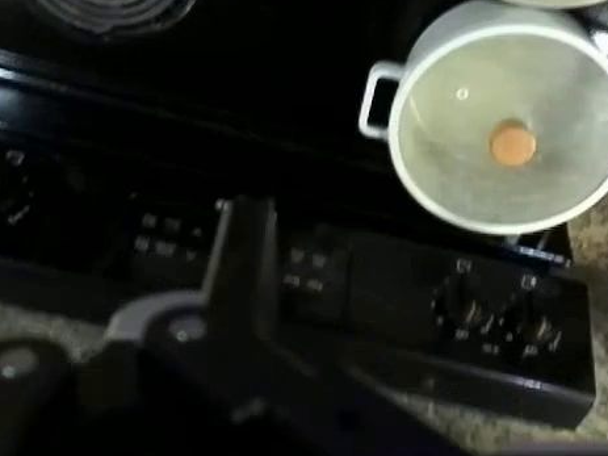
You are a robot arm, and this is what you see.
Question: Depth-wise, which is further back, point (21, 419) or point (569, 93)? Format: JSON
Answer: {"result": "point (569, 93)"}

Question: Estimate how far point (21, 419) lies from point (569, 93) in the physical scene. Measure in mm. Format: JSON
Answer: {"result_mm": 847}

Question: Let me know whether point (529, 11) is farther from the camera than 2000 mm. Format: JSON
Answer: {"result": false}

